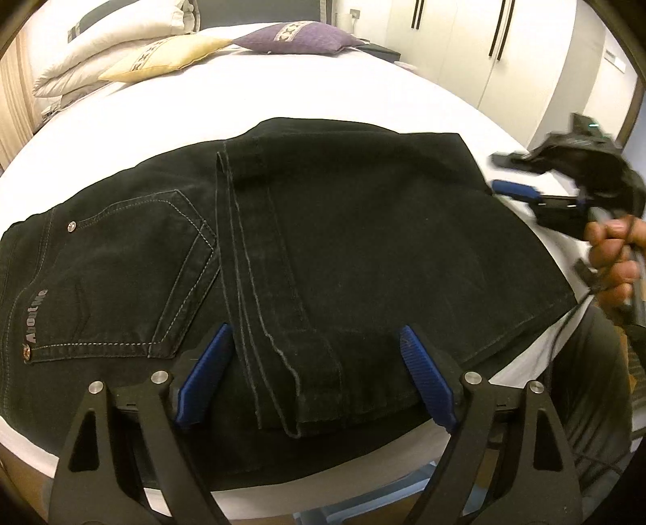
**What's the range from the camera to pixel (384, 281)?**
Roughly 147 mm from the viewpoint.

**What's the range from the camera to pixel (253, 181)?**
Roughly 166 mm from the viewpoint.

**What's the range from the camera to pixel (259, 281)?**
Roughly 130 mm from the viewpoint.

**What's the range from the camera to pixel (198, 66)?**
Roughly 550 mm from the viewpoint.

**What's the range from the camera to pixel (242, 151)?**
Roughly 165 mm from the viewpoint.

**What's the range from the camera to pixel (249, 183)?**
Roughly 164 mm from the viewpoint.

